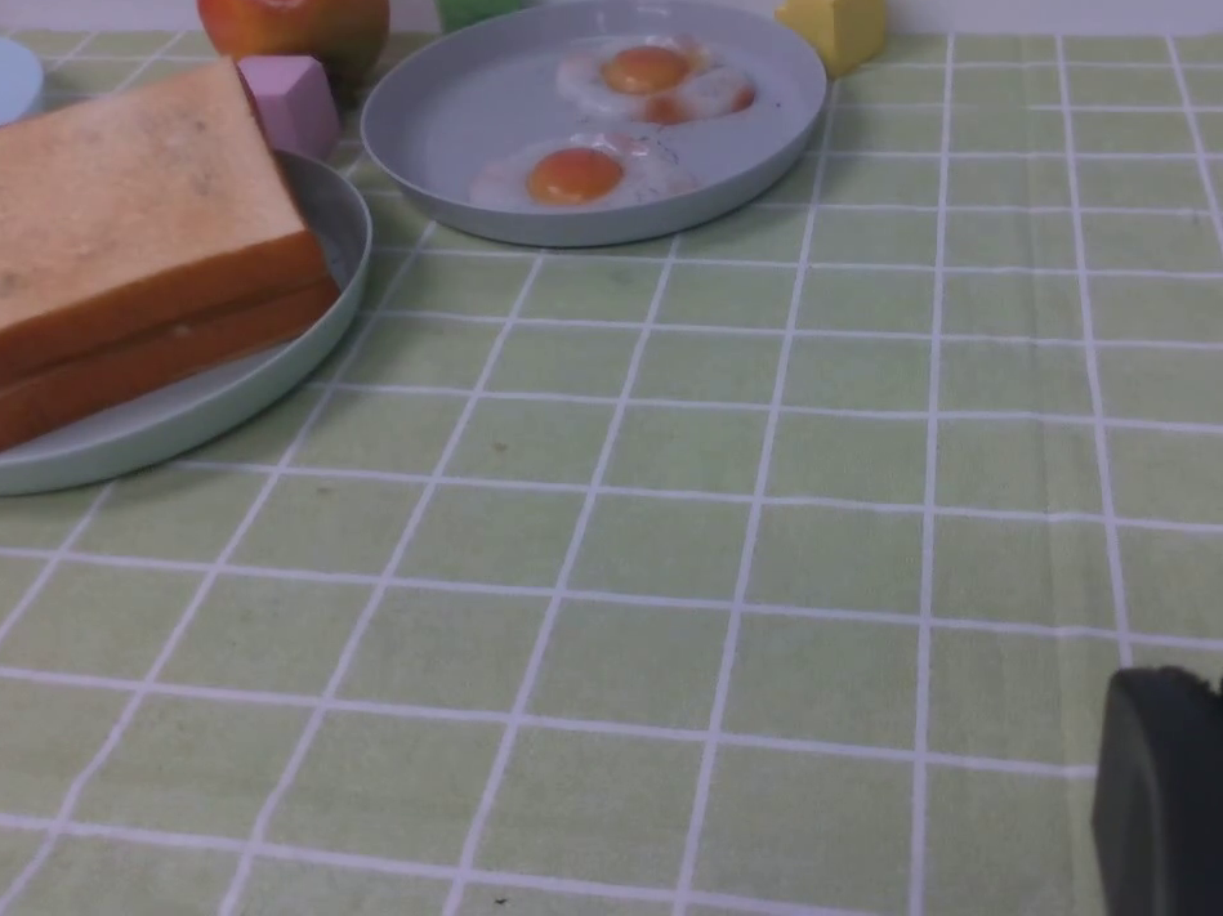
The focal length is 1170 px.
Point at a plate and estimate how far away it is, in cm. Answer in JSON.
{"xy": [467, 102], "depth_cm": 51.0}
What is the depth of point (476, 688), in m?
0.29
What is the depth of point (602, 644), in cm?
29.6
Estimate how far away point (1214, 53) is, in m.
0.51
